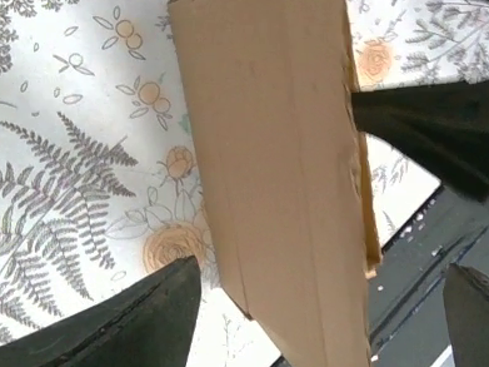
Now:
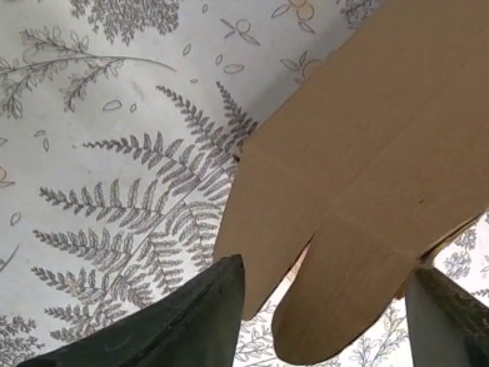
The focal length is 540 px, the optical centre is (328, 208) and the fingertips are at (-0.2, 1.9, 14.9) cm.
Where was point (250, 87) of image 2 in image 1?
[91, 113]
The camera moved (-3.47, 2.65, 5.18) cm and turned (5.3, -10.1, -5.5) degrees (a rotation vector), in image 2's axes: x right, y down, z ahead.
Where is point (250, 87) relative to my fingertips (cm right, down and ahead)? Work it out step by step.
In image 1: (91, 113)
Lens distortion: small
Without the rotation = (91, 113) rotated by (-5.3, 10.1, 5.5) degrees = (207, 151)
Shift in y = 151 - 87 = 64 px
Pixels from centre = 151 - 208 = -57 px
Depth = (focal length * move down - pixels from centre * move ahead) / shift = (540 * 2.65 - (-57) * 5.18) / 64 = (1431 - (-295.26)) / 64 = 1726.26 / 64 = 27.0 cm
Right of the camera = (x - centre x) * depth / focal length = (250 - 328) * 27.0 / 540 = -3.9 cm
Down from the camera = (y - centre y) * depth / focal length = (87 - 208) * 27.0 / 540 = -6.0 cm
From the fingertips = (right, down, depth) - fingertips = (-3.9, -6.0, 27.0) - (-0.2, 1.9, 14.9) = (-3.7, -7.9, 12.1) cm
Between the fingers? no
